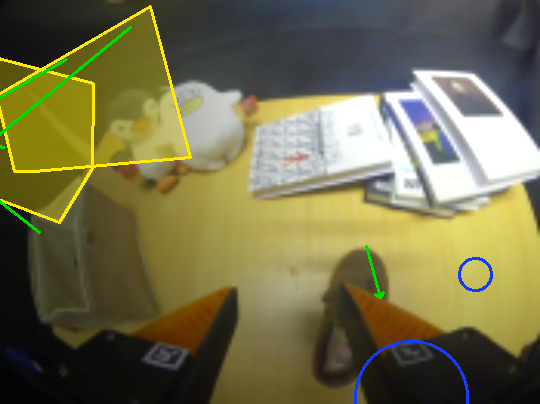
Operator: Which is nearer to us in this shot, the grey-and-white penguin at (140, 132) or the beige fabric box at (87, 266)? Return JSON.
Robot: {"result": "beige fabric box"}
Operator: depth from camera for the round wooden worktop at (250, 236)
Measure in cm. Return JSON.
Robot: {"result_cm": 41}
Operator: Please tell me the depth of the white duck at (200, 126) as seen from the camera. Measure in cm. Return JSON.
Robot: {"result_cm": 40}
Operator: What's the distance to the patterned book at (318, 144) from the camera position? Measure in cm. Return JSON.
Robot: {"result_cm": 38}
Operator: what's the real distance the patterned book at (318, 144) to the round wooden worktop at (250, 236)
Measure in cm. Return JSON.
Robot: {"result_cm": 21}
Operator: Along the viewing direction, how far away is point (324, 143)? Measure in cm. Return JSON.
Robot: {"result_cm": 38}
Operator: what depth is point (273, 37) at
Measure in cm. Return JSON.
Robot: {"result_cm": 48}
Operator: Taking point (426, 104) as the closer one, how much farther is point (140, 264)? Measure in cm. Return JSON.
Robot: {"result_cm": 8}
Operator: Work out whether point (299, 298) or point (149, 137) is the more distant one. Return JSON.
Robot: {"result": "point (149, 137)"}
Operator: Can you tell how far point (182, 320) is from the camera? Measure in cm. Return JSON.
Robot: {"result_cm": 10}
